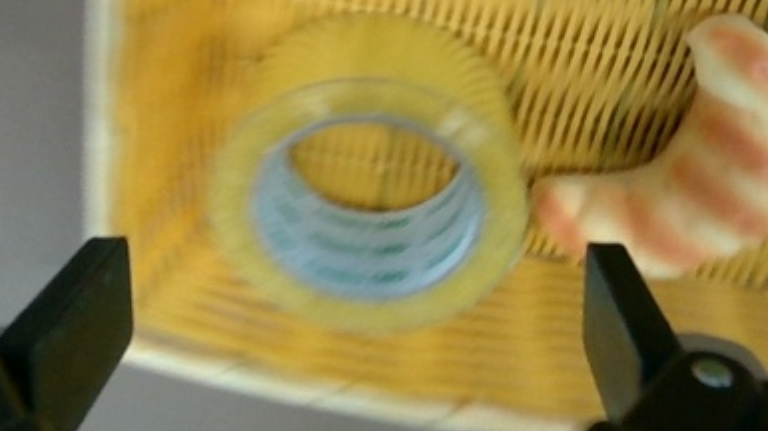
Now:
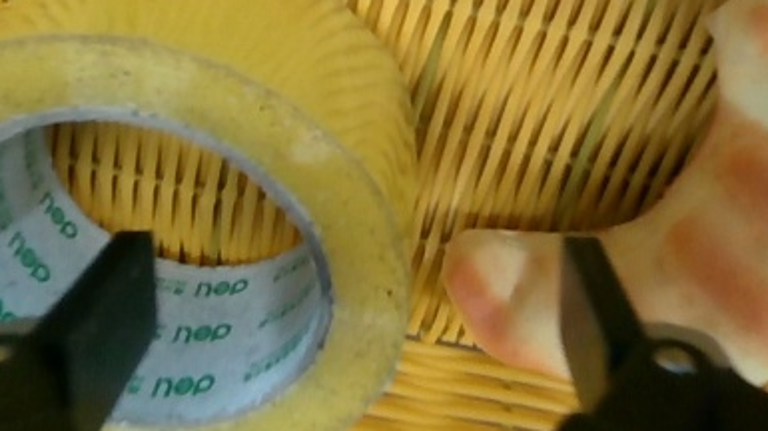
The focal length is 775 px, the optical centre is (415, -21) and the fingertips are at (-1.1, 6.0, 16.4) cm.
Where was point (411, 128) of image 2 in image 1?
[509, 114]
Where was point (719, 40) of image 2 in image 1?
[693, 49]
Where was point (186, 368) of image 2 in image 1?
[385, 269]
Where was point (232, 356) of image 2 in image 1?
[413, 259]
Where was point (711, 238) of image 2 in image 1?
[696, 167]
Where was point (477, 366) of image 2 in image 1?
[551, 268]
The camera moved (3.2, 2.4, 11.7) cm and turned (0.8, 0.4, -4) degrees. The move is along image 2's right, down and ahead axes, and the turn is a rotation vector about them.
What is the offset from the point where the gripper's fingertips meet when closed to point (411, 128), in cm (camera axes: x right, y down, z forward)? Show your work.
Same point in image 1: (509, 114)
Lens distortion: small
Corrected for the turn = (509, 114) rotated by (-0.8, -0.4, 4) degrees = (494, 131)
Parallax in x = 494 - 411 = 83 px
Pixels from centre = 494 - 415 = 79 px
Depth = (focal length * move right - pixels from centre * move ahead) / parallax = (775 * 3.2 - 79 * 11.7) / 83 = (2480 - 924.3) / 83 = 1555.7 / 83 = 18.7 cm
Right of the camera = (x - centre x) * depth / focal length = (411 - 415) * 18.7 / 775 = -0.1 cm
Down from the camera = (y - centre y) * depth / focal length = (128 - (-21)) * 18.7 / 775 = 3.6 cm
From the fingertips = (right, down, depth) - fingertips = (-0.1, 3.6, 18.7) - (-1.1, 6.0, 16.4) = (1.0, -2.4, 2.3) cm
Between the fingers? no
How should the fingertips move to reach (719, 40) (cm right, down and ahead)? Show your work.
Same point in image 1: (693, 49)
Lens distortion: small
Corrected for the turn = (693, 49) rotated by (-0.8, -0.4, 4) degrees = (681, 79)
Parallax in y = 79 - 40 = 39 px
Pixels from centre = 79 - (-21) = 100 px
Depth = (focal length * move down - pixels from centre * move ahead) / parallax = (775 * 2.4 - 100 * 11.7) / 39 = (1860 - 1170) / 39 = 690 / 39 = 17.7 cm
Right of the camera = (x - centre x) * depth / focal length = (719 - 415) * 17.7 / 775 = 6.9 cm
Down from the camera = (y - centre y) * depth / focal length = (40 - (-21)) * 17.7 / 775 = 1.4 cm
From the fingertips = (right, down, depth) - fingertips = (6.9, 1.4, 17.7) - (-1.1, 6.0, 16.4) = (8.0, -4.6, 1.3) cm
Between the fingers? no
